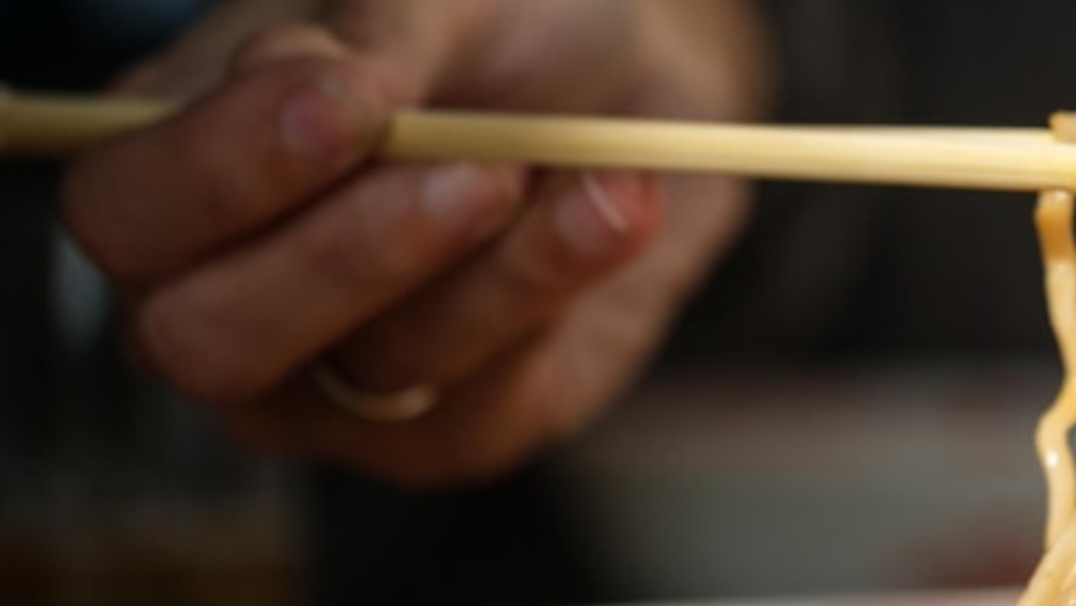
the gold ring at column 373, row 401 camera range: 58.7 centimeters
